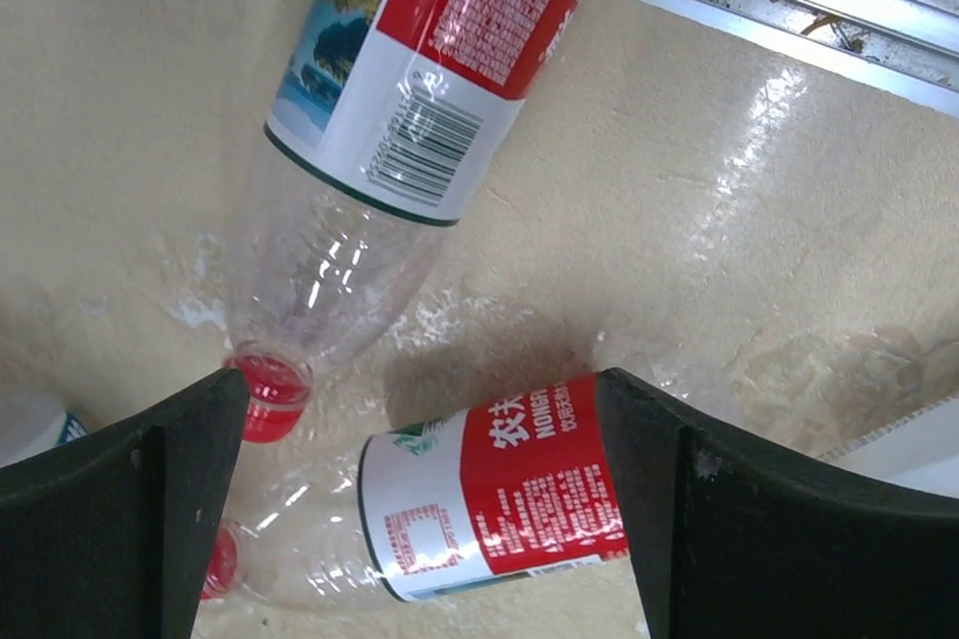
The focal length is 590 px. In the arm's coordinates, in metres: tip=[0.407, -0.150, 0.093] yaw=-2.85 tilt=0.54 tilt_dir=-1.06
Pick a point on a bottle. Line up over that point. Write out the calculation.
Bottle: pixel (417, 59)
Where the gripper would land: (449, 285)
Offset right in the picture ≈ -0.002 m
Offset up in the picture ≈ 0.076 m
Picture right, in the arm's axes = (cos(yaw), sin(yaw)) = (cos(-2.85), sin(-2.85)) = (-0.958, -0.287)
Picture up, in the arm's axes = (-sin(yaw), cos(yaw)) = (0.287, -0.958)
Move = offset right · picture right + offset up · picture up = -0.002 · (-0.958, -0.287) + 0.076 · (0.287, -0.958) = (0.024, -0.072) m
Target = tip + move = (0.407, -0.150) + (0.024, -0.072) = (0.431, -0.222) m
Distance to move = √(0.024² + (-0.072)²) = 0.076 m
Lined up already (within 0.02 m)? 0.076 ≥ 0.02, so no
